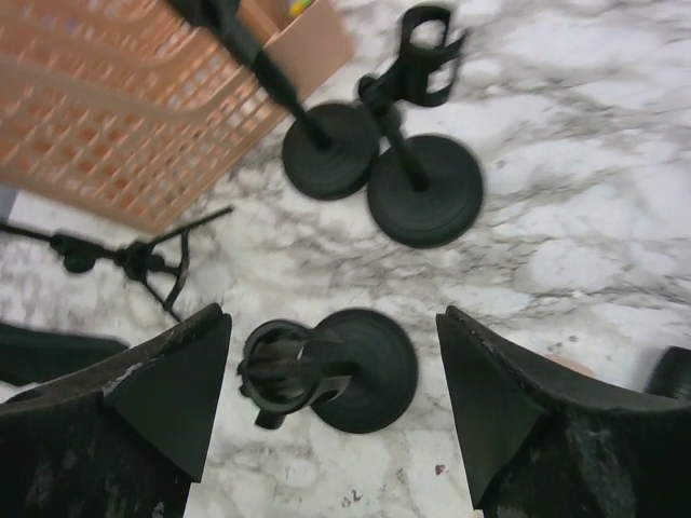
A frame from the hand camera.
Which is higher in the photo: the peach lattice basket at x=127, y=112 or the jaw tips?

The peach lattice basket at x=127, y=112 is higher in the photo.

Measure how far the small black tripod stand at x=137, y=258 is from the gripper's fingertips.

It's 31.0cm.

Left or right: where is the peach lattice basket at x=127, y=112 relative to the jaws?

Left, I think.

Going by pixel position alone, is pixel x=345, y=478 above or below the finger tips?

In the picture, pixel x=345, y=478 is below the finger tips.

